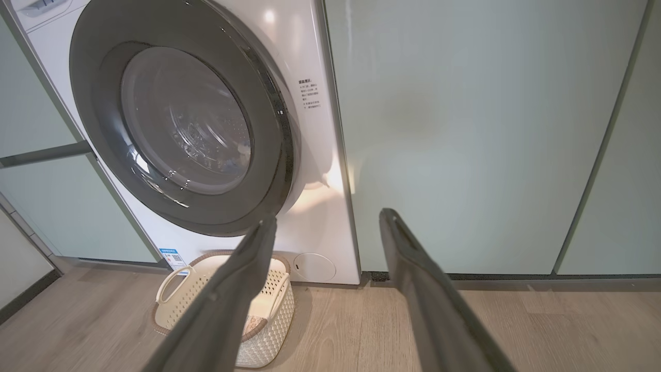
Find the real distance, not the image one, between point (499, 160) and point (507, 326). 379 mm.
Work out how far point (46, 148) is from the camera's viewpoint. 611 mm.
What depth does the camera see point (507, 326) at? 533 mm.
